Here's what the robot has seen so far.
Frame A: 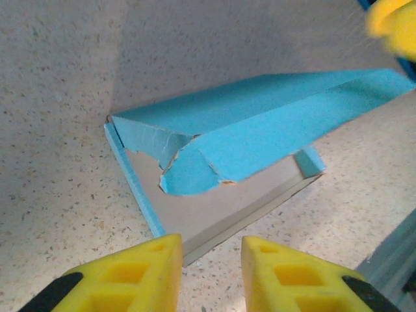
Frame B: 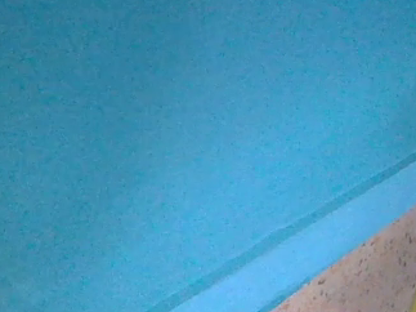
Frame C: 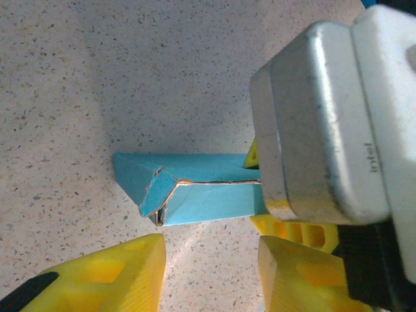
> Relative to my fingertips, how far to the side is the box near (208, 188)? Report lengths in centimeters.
left by 0.2 centimeters
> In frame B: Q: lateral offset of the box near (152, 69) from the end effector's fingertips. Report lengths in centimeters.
left by 0.2 centimeters
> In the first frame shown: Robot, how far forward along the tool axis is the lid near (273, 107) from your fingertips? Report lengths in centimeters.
6.8 centimeters
